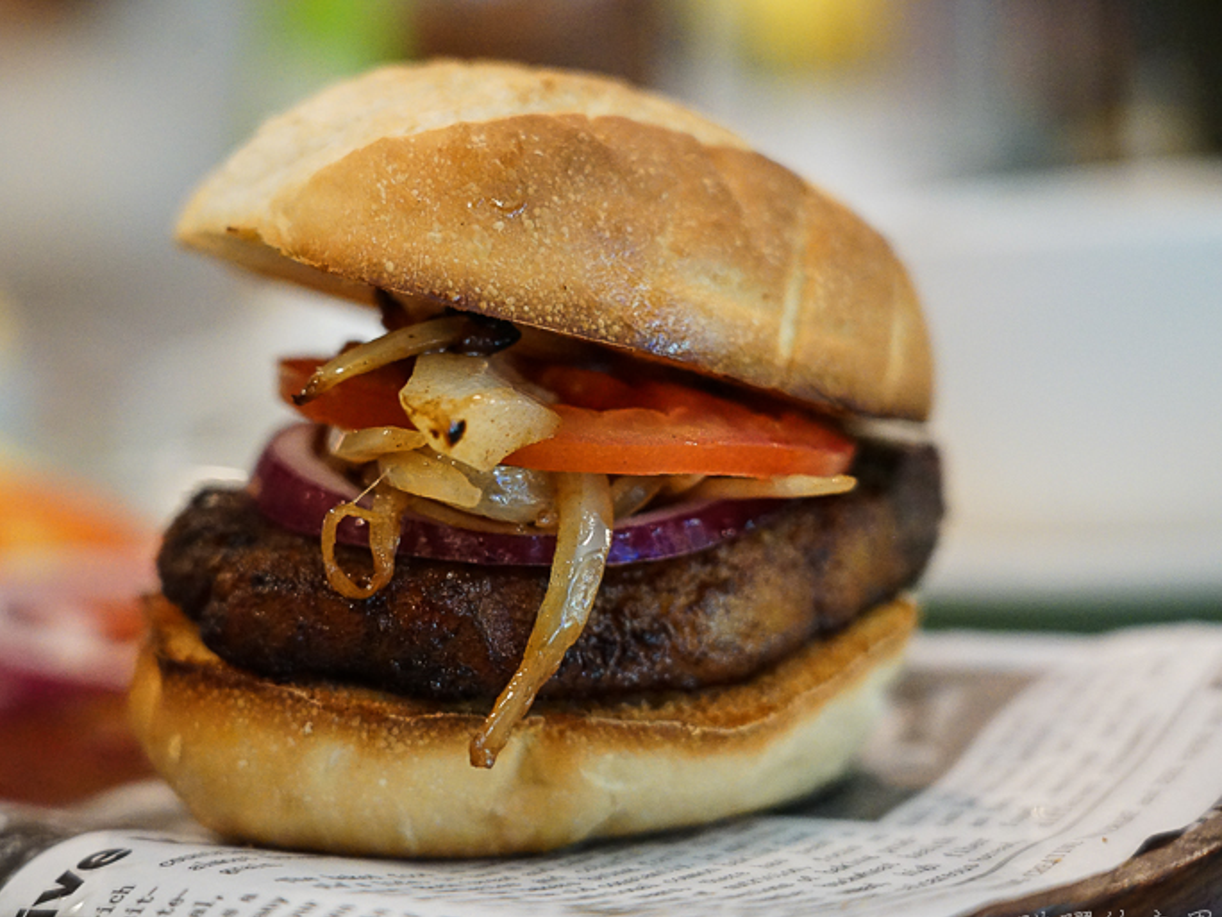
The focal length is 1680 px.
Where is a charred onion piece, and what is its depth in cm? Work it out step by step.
Position in the image: (554, 606)
Edge pixels: (490, 764), (604, 478)
Apparent span = sqrt((604 - 490)^2 + (764 - 478)^2) = 308 px
True span: about 3.9 cm
Depth = focal length * true span / apparent span = 1680 * 3.9 / 308 = 21.3 cm
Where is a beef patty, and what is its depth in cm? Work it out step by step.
Position in the image: (502, 605)
Edge pixels: (170, 599), (920, 567)
Apparent span = sqrt((920 - 170)^2 + (599 - 567)^2) = 751 px
True span: about 10.0 cm
Depth = focal length * true span / apparent span = 1680 * 10.0 / 751 = 22.4 cm
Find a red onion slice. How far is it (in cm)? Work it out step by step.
Position in the image: (429, 538)
Edge pixels: (258, 492), (776, 506)
Apparent span = sqrt((776 - 258)^2 + (506 - 492)^2) = 518 px
True span: about 7.0 cm
Depth = focal length * true span / apparent span = 1680 * 7.0 / 518 = 22.7 cm
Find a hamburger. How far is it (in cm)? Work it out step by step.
Position in the image: (545, 478)
Edge pixels: (331, 849), (731, 134)
Apparent span = sqrt((731 - 331)^2 + (849 - 134)^2) = 819 px
True span: about 10.7 cm
Depth = focal length * true span / apparent span = 1680 * 10.7 / 819 = 21.9 cm
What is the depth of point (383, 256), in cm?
20.7
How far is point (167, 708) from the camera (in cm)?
22.6
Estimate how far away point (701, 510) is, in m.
0.229
